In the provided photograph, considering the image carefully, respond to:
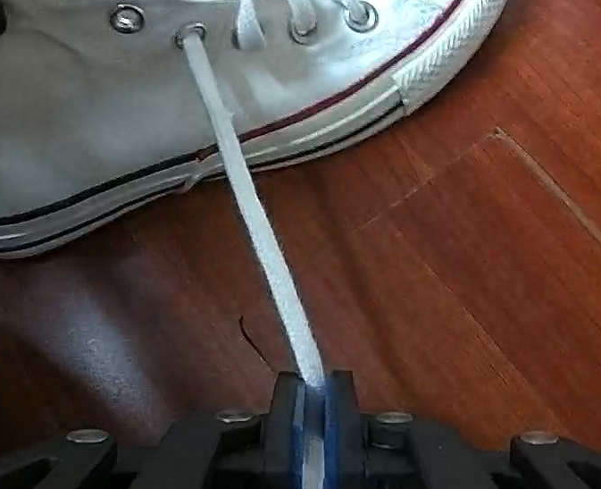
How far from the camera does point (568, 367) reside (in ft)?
0.695

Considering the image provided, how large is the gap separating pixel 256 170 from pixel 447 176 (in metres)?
0.071

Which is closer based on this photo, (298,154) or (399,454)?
(399,454)

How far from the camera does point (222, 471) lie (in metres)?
0.098

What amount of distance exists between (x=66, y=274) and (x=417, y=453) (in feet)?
0.616

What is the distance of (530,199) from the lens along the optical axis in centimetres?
23.5

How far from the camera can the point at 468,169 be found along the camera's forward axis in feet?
0.795

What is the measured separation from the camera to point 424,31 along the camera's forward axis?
22.8cm

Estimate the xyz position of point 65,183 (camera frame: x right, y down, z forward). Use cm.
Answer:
(-7.9, -2.0, 21.6)

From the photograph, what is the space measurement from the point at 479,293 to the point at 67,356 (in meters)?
0.151

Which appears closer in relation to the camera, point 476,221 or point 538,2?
point 476,221

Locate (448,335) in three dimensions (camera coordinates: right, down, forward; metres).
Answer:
(0.050, 0.031, 0.222)

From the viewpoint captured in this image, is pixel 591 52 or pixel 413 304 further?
pixel 591 52

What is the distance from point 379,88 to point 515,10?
0.285ft

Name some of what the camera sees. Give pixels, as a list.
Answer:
- white lace [246, 186]

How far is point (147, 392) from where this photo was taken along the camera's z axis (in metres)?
0.227

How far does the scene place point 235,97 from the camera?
0.217m

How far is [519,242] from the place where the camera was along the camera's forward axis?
0.754 ft
